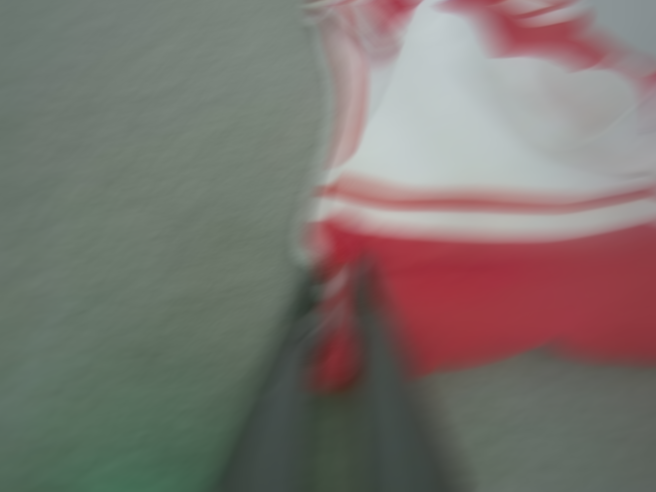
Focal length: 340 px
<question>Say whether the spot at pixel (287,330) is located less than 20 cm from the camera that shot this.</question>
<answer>Yes.</answer>
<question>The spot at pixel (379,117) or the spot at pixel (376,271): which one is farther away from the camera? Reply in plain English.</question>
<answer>In this photo, of the spot at pixel (379,117) and the spot at pixel (376,271), the more distant one is the spot at pixel (379,117).</answer>
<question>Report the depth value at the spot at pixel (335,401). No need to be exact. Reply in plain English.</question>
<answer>The range from the camera to the spot at pixel (335,401) is 9 cm.</answer>
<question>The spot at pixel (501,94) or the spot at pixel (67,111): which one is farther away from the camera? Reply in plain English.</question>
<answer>Between the spot at pixel (501,94) and the spot at pixel (67,111), the object deeper in the scene is the spot at pixel (501,94).</answer>
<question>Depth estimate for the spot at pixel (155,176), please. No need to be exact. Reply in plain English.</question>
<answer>The spot at pixel (155,176) sits 10 cm from the camera.</answer>
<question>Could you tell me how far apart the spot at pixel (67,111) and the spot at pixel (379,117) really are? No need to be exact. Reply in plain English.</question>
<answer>Going straight from the spot at pixel (67,111) to the spot at pixel (379,117) covers 11 cm.</answer>
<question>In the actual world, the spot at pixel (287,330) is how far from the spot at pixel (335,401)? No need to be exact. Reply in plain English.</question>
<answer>Going straight from the spot at pixel (287,330) to the spot at pixel (335,401) covers 3 cm.</answer>
